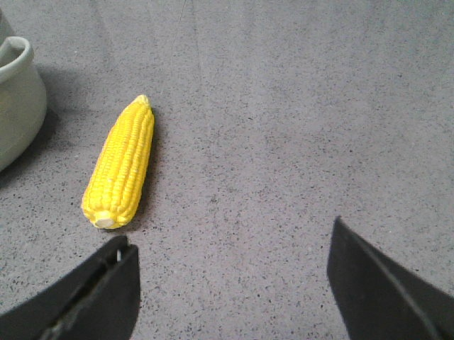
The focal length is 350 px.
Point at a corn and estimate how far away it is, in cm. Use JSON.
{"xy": [112, 194], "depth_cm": 31.1}
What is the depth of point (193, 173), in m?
0.38
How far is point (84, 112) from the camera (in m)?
0.46
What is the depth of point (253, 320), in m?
0.28
